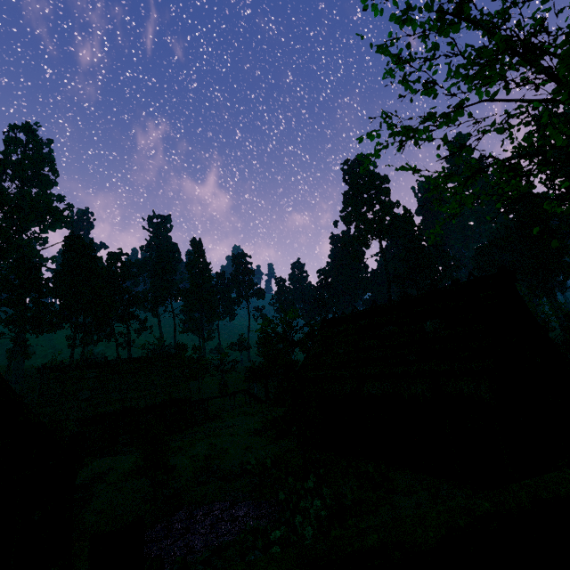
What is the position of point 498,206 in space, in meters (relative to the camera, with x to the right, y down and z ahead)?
(6.10, -2.25, 8.15)

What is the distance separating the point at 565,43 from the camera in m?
4.71

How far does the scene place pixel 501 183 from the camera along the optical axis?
27.1 feet

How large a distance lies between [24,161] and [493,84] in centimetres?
8373

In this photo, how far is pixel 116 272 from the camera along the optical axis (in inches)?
2388

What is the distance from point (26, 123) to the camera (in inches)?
2434

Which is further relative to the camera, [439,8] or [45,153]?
[45,153]

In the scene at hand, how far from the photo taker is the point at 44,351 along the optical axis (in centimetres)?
7469

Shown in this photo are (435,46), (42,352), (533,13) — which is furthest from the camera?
(42,352)

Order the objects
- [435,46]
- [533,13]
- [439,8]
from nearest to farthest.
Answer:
[439,8], [435,46], [533,13]

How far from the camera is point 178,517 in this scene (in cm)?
1426

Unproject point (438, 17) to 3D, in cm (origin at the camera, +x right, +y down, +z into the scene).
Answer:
(379, -660, 703)

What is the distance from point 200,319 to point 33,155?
54672 millimetres

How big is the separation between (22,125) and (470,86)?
88.0 meters

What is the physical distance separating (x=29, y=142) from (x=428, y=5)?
8636 centimetres

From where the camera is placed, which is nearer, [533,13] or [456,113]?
[456,113]

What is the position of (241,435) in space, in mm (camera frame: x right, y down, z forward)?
(-3455, 12075, 22797)

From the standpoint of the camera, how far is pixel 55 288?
4803cm

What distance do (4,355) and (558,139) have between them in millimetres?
102020

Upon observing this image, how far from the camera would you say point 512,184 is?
8.02 m

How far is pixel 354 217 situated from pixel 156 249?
52.2 m

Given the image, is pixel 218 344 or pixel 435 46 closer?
pixel 435 46

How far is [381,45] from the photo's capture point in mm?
6035
